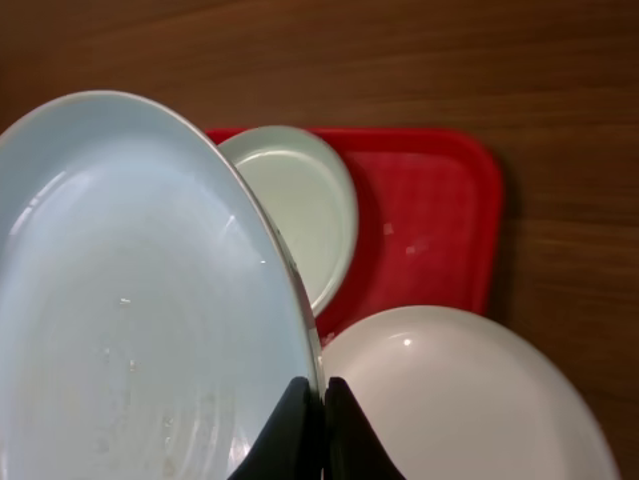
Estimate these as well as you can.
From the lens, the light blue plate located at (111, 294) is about 0.131m away.
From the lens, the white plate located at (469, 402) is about 0.250m away.
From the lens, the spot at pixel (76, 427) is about 0.134m away.
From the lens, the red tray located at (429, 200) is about 0.307m away.
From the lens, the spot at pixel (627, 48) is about 0.280m away.
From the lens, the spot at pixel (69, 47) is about 0.581m away.
